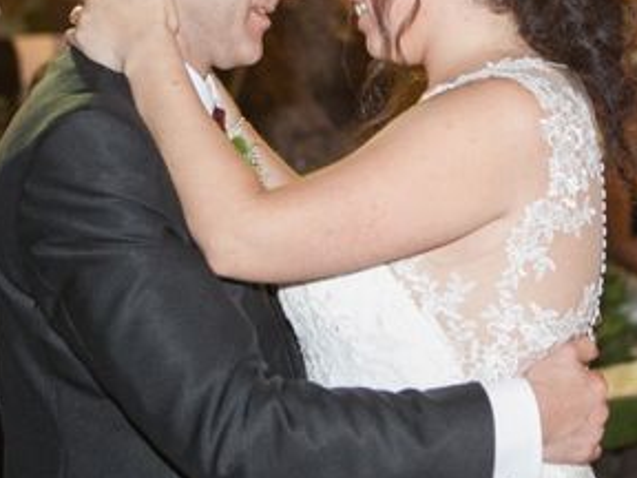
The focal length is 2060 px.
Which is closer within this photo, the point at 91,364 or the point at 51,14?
the point at 91,364

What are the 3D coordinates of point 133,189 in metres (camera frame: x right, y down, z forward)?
(-0.22, -0.06, 2.41)

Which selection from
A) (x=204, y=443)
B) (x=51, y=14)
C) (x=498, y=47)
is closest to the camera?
(x=204, y=443)

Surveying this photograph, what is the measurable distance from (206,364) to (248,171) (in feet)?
0.98

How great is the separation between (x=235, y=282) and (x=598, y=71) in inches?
23.3

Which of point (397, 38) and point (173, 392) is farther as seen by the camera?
point (397, 38)

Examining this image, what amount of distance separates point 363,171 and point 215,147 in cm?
19

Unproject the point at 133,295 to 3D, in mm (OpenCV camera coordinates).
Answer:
(-208, 63, 2332)

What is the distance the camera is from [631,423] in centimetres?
651

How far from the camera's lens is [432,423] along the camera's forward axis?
240 centimetres

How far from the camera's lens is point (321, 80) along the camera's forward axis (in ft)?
26.2

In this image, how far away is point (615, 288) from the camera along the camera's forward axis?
756 cm

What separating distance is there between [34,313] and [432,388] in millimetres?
507

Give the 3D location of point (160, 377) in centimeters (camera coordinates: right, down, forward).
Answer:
(-18, 15, 232)

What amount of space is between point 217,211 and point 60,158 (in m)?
0.20

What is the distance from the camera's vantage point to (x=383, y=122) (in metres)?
3.31

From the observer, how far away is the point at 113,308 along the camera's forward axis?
7.66 feet

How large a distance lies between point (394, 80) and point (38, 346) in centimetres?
96

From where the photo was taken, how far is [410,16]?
2758 mm

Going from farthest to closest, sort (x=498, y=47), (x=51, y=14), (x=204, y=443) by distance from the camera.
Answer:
(x=51, y=14) → (x=498, y=47) → (x=204, y=443)

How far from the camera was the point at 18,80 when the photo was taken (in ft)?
37.7

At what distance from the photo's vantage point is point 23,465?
258cm
